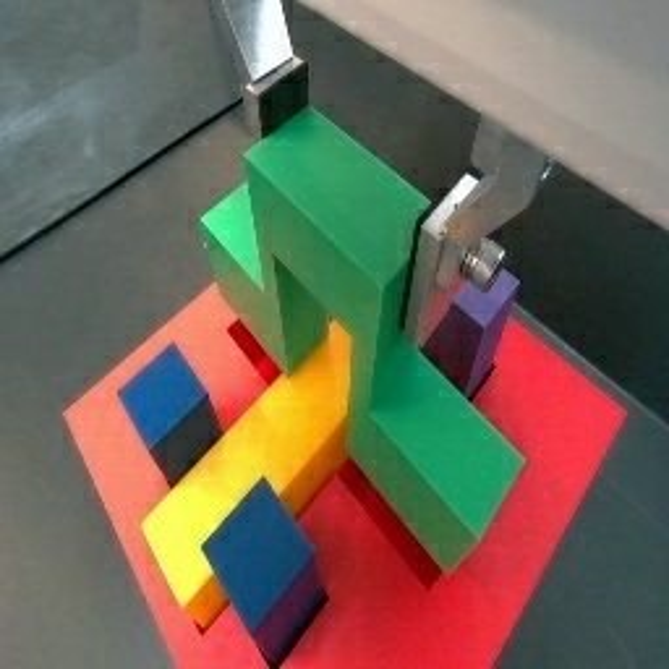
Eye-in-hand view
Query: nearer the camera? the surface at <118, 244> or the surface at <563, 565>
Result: surface at <563, 565>
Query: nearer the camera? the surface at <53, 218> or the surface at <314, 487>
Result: surface at <314, 487>
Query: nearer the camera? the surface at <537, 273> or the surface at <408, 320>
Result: surface at <408, 320>
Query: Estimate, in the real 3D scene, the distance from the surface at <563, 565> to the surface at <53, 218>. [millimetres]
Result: 475
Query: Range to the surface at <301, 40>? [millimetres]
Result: 404
